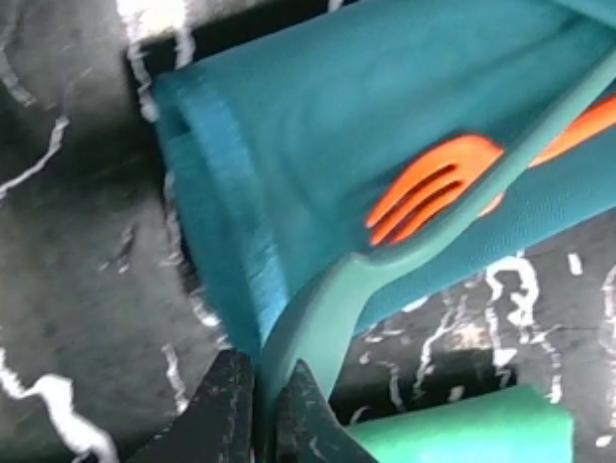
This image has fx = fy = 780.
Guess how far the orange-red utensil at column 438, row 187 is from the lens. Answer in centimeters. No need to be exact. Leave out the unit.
20
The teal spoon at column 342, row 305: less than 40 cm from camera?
yes
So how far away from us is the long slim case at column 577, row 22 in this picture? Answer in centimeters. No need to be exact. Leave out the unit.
20
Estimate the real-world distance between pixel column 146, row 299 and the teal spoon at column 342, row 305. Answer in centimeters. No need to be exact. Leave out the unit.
7
